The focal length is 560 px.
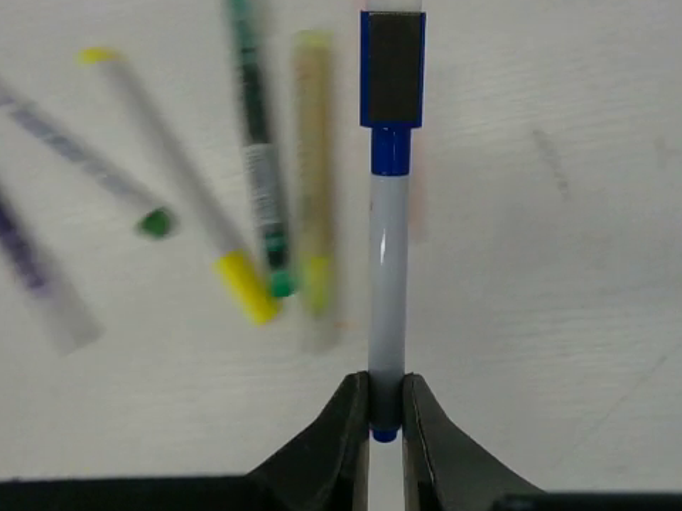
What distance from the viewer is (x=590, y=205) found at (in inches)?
7.48

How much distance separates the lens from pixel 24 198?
0.231 m

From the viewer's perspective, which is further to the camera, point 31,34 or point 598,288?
point 31,34

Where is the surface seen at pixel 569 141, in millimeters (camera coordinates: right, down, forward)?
(78, -39, 188)

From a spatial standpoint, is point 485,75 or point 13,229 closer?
point 485,75

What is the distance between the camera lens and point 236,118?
8.21 inches

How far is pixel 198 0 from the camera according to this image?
205 mm

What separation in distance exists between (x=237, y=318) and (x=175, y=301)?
0.026 m

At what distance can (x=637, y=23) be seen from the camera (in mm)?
178

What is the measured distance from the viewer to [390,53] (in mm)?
113

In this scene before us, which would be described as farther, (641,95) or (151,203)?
(151,203)

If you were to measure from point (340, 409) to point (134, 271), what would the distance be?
144 millimetres

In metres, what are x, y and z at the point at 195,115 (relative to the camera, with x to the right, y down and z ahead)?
(-0.053, -0.051, 0.212)

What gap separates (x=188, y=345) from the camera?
229 millimetres

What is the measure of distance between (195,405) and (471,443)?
0.166m

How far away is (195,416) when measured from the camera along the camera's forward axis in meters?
0.234

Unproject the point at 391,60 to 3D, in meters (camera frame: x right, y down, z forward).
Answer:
(0.010, -0.039, 0.113)

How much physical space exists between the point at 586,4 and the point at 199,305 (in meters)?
0.175

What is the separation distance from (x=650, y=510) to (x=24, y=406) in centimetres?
27.3

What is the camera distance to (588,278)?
194 mm

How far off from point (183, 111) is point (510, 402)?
6.44 inches

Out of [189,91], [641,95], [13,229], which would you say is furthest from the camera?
[13,229]

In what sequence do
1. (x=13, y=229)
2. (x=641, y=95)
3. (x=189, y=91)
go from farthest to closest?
(x=13, y=229) > (x=189, y=91) > (x=641, y=95)
